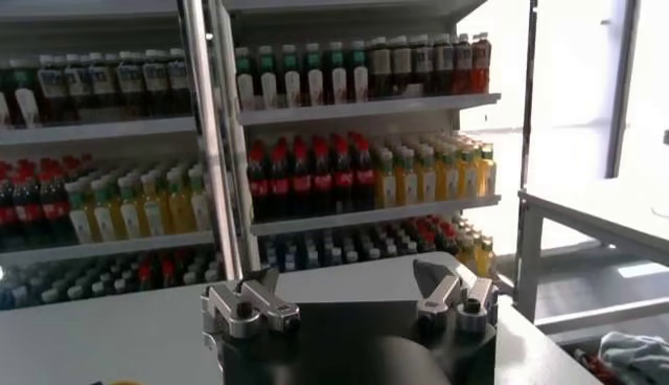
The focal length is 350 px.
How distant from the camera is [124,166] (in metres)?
1.259

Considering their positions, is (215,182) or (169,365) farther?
(215,182)

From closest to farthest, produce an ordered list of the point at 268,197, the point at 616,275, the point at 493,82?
the point at 268,197 → the point at 493,82 → the point at 616,275

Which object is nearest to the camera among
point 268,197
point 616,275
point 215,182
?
point 215,182

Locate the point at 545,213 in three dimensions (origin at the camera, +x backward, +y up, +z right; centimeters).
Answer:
(-98.7, -5.0, 59.2)

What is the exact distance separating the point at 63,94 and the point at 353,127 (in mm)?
988

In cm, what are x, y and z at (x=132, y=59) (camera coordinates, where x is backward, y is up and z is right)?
(-103.2, 41.2, -61.9)

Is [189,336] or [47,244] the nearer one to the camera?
[189,336]

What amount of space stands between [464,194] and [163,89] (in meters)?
1.044

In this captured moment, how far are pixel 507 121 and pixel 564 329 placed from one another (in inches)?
39.40

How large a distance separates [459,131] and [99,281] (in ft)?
4.919

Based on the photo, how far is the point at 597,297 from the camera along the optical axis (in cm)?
182.2

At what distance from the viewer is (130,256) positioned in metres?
1.298

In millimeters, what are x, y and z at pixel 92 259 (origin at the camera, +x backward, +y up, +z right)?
(-1283, -236, -918)

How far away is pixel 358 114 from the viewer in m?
1.106

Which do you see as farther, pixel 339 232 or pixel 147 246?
pixel 339 232

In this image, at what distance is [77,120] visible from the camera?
1.035 metres

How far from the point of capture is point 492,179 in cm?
122.0

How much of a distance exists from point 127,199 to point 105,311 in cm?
61.7

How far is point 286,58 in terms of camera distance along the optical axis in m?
1.090

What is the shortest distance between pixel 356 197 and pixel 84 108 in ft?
2.890

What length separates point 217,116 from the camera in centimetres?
95.7

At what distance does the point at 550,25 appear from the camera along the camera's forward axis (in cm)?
172.1
